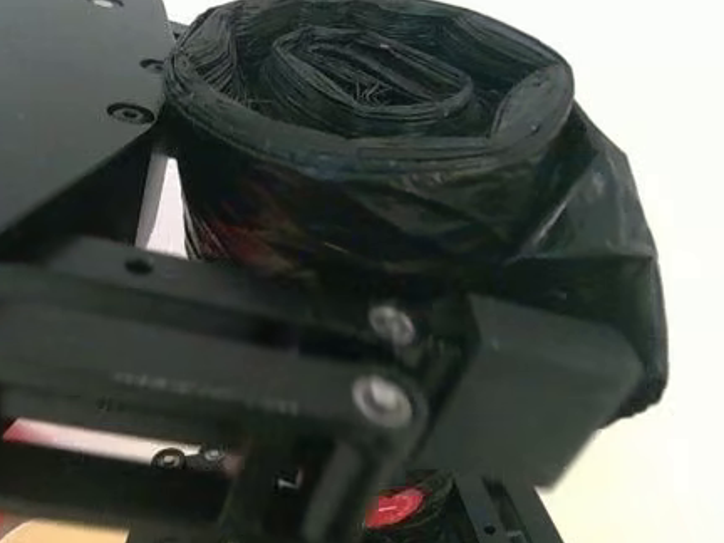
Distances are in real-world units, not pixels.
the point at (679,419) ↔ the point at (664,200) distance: 0.078 meters
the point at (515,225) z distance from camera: 0.082 meters
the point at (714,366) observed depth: 0.220 meters
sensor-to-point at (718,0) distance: 0.177 meters
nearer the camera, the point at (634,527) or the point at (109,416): The point at (109,416)
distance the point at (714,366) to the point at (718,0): 0.111 meters
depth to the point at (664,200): 0.202 meters
